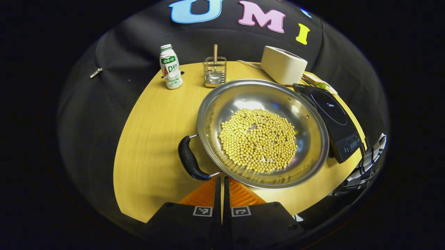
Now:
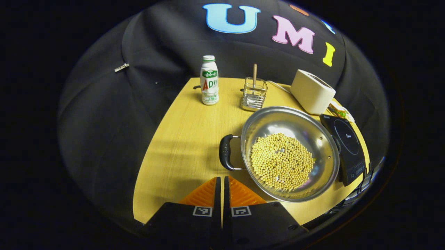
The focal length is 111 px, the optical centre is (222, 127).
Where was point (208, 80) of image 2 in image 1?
[166, 65]
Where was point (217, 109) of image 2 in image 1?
[181, 92]
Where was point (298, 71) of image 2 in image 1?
[266, 47]
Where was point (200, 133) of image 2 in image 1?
[164, 115]
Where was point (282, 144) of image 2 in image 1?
[248, 115]
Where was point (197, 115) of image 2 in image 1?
[162, 100]
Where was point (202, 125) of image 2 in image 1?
[165, 108]
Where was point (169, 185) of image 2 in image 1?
[138, 168]
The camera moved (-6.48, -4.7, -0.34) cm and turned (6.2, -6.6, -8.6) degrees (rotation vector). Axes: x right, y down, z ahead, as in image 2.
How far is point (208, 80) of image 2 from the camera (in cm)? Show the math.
In image 1: (166, 65)
Lens distortion: too large to triangulate
Depth by eye ≈ 31.6 cm
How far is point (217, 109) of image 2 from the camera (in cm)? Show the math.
In image 1: (181, 92)
Lens distortion: too large to triangulate
Depth by eye ≈ 37.9 cm
